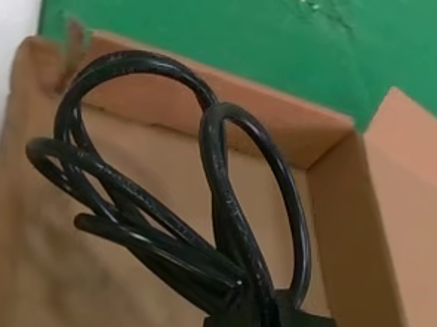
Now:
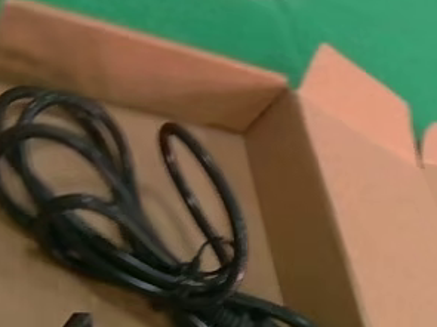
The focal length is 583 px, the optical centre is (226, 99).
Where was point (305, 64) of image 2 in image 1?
[373, 107]
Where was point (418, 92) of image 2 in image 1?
out of view
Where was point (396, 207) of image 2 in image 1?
out of view
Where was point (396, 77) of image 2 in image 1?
out of view
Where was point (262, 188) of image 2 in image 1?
[321, 227]
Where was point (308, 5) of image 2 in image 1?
[379, 39]
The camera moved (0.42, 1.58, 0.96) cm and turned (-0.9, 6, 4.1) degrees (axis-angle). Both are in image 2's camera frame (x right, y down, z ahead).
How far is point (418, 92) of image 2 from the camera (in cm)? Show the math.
In image 1: out of view, so can't triangulate
Depth: about 56.2 cm
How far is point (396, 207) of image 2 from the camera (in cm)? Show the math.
In image 1: out of view, so can't triangulate
Depth: about 38.3 cm
